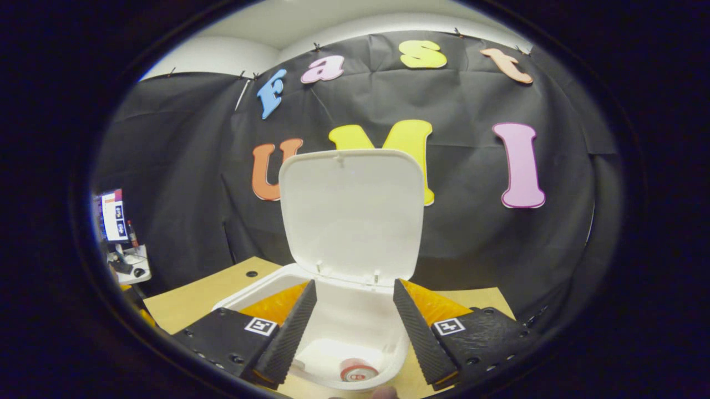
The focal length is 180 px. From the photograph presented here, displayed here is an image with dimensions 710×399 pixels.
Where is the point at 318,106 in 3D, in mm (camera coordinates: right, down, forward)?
(-157, -466, 615)

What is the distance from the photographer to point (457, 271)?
0.48m

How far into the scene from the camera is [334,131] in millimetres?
596

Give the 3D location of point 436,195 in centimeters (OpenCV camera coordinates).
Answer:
(24.0, -3.3, 48.9)

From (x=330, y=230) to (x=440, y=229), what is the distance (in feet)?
1.27

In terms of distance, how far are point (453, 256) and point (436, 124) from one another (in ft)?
1.57

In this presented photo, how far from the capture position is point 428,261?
517 millimetres

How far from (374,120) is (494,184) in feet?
1.49

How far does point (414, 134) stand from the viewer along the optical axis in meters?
0.49

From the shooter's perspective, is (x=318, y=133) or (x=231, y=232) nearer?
(x=318, y=133)

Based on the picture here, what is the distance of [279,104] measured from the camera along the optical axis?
699mm

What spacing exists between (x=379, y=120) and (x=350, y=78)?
0.965 feet

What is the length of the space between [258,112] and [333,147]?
24.45 inches

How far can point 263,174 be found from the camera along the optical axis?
75.0cm

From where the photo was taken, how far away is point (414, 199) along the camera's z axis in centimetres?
18.6

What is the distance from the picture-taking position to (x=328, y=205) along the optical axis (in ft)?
0.75

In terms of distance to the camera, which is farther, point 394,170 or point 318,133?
point 318,133

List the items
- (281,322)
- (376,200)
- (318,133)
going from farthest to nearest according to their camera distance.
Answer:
(318,133) > (376,200) > (281,322)

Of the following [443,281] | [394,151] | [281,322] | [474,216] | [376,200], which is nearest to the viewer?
[281,322]

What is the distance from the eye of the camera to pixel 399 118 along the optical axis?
0.51 metres

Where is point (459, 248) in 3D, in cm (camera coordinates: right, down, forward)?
(32.3, 15.3, 47.2)

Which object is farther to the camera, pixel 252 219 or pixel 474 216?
pixel 252 219

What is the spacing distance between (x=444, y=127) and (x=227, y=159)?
1.14 meters
